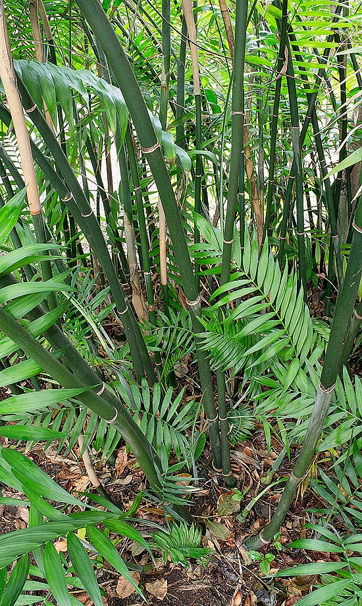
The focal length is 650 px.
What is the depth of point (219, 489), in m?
1.751
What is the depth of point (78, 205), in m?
1.276
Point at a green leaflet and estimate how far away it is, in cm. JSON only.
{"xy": [110, 554], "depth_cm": 98.5}
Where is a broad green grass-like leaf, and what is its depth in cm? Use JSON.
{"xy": [312, 569], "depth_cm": 124.0}
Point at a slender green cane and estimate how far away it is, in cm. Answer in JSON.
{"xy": [92, 238], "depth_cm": 134.2}
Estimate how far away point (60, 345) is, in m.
1.093
